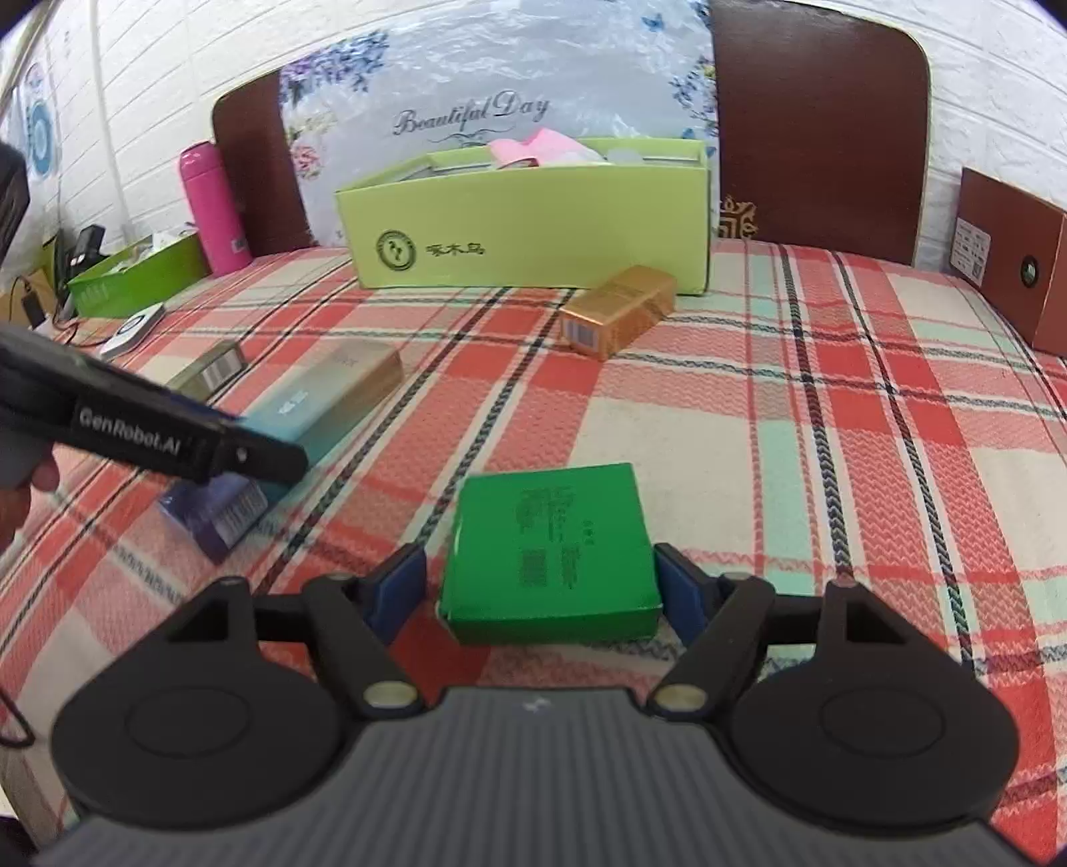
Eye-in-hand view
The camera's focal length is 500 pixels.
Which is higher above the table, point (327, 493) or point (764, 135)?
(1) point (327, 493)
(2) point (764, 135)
2
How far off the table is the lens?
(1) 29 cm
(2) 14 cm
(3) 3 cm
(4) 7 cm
2
